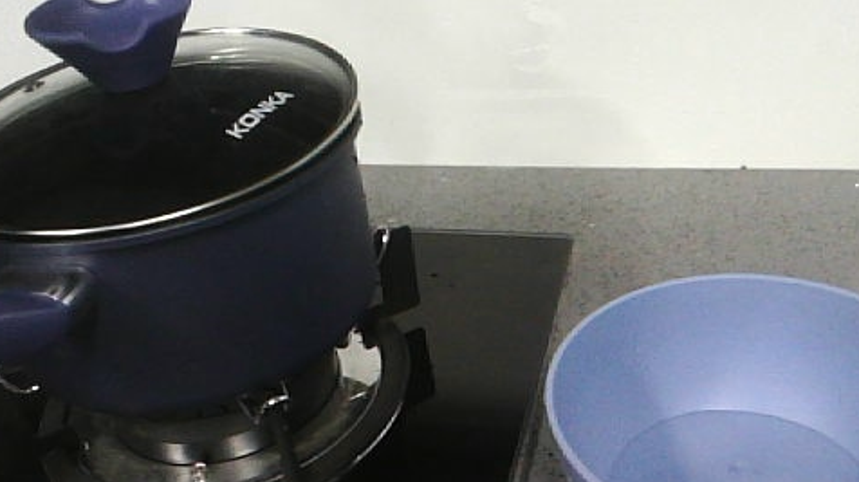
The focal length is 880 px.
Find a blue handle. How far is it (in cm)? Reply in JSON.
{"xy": [118, 42], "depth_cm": 33.0}
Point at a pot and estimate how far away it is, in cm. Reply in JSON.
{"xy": [159, 222], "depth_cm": 29.7}
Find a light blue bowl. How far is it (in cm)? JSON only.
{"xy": [823, 426], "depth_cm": 36.7}
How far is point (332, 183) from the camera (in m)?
0.338
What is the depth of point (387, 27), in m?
0.601
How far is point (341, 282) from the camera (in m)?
0.359
